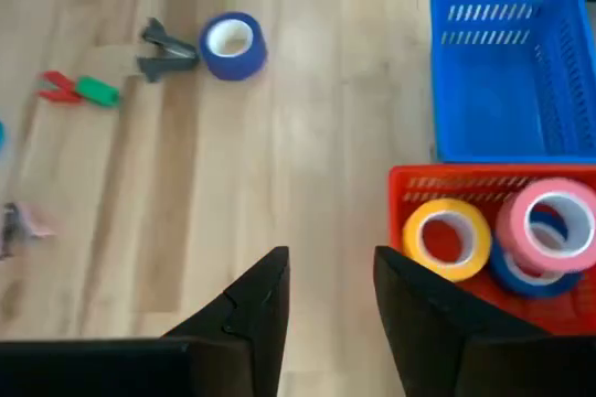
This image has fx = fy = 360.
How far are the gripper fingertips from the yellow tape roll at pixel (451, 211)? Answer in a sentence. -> The yellow tape roll at pixel (451, 211) lies roughly 185 mm from the fingertips.
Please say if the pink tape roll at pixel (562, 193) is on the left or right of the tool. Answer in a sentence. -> Relative to my fingers, the pink tape roll at pixel (562, 193) is on my right.
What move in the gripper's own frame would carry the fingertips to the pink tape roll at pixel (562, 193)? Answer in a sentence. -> In the end effector's frame, the offset from the fingertips to the pink tape roll at pixel (562, 193) is 162 mm right, 23 mm down and 125 mm forward.
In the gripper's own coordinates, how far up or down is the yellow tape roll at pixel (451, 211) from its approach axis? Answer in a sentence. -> For the arm to point straight at the yellow tape roll at pixel (451, 211), its up/down shift in the end effector's frame is 46 mm down.
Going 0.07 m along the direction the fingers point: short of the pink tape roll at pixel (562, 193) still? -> yes
